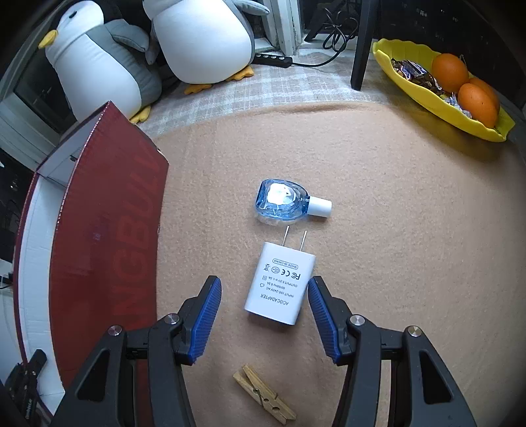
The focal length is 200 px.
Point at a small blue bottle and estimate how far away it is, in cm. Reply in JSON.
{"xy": [282, 202], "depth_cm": 14.5}
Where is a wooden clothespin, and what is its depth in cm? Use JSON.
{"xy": [262, 393], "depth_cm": 11.0}
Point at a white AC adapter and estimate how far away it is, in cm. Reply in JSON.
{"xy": [283, 270], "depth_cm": 12.4}
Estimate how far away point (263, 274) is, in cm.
12.5
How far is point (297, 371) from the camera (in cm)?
12.1
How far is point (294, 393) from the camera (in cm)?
11.6
